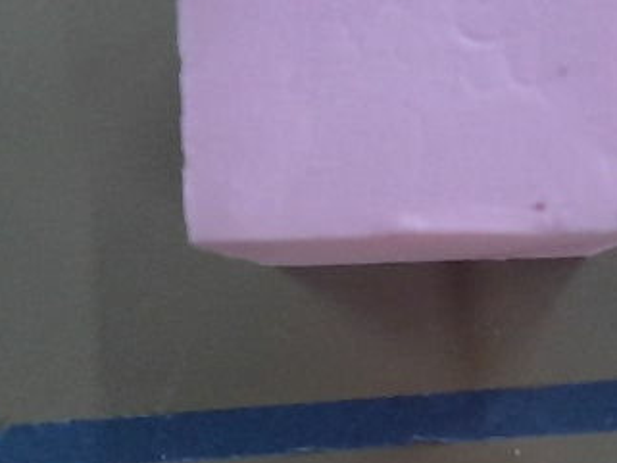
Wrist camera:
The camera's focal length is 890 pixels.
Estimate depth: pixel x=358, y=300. 17 centimetres.
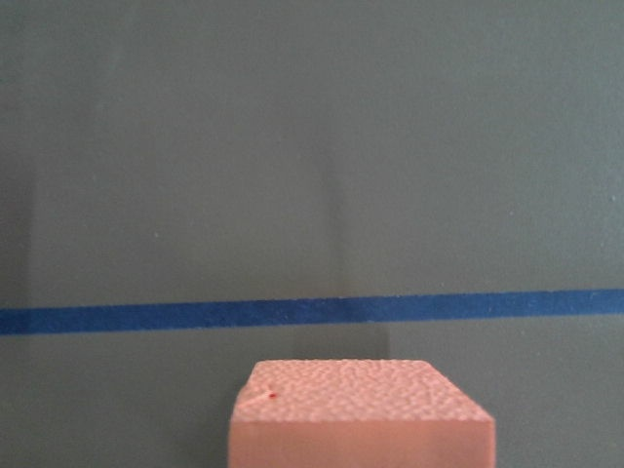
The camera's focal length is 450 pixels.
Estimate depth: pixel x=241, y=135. 18 centimetres.
